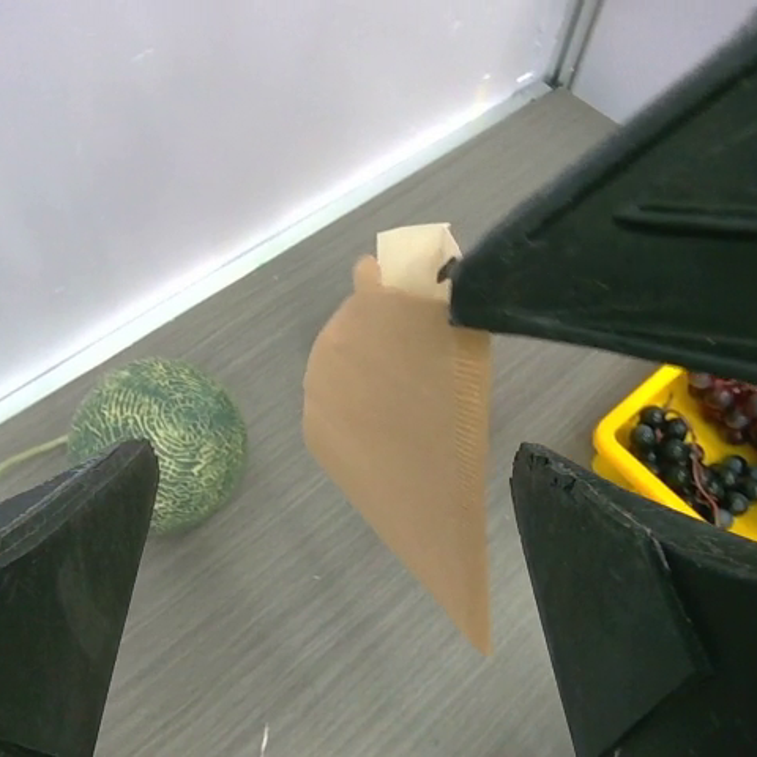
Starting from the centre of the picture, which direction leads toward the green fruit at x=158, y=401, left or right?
Left.
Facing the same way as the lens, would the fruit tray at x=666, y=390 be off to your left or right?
Right.
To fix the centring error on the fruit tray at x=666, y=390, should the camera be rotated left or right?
Right.
